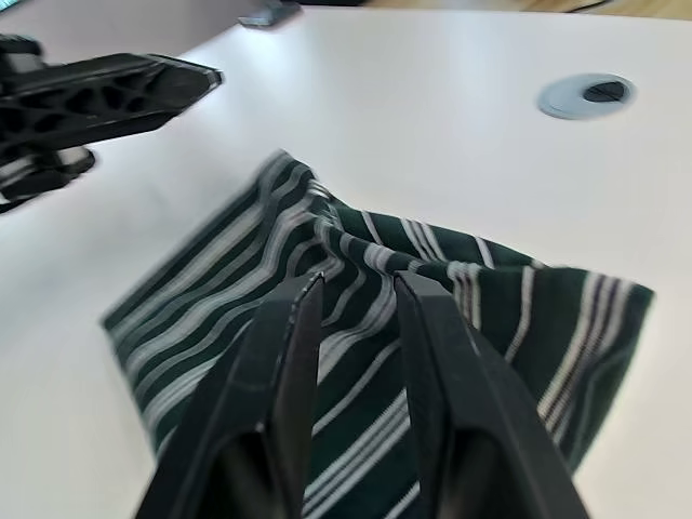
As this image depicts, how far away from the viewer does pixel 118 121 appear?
0.158 metres

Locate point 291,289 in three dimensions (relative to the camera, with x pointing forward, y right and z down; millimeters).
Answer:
(82, -15, 4)

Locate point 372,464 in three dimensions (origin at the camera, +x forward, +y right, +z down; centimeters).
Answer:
(13.6, 0.9, 8.0)

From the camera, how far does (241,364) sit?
0.200 ft

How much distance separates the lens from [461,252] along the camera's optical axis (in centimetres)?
17.3

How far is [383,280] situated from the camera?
0.580 ft

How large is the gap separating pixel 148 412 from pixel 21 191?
0.131 meters

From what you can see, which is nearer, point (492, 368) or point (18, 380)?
point (492, 368)

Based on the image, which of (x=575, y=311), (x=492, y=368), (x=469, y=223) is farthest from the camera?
(x=469, y=223)

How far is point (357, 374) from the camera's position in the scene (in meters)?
0.160

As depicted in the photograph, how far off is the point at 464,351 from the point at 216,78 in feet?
0.558

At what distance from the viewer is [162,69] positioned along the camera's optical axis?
14.7 cm

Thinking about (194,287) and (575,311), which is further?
(194,287)

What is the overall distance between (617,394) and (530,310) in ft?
0.138

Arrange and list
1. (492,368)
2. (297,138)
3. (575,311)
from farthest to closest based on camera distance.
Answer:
(297,138) > (575,311) > (492,368)

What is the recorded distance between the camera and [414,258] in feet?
0.586

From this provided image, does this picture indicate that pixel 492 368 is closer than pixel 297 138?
Yes

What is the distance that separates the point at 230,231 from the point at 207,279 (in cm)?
4.4

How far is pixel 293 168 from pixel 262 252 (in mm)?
74

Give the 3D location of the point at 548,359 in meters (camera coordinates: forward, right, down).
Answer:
(0.134, 0.081, 0.036)

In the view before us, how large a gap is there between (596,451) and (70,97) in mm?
258

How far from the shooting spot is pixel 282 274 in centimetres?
21.5

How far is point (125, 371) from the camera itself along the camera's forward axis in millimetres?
213
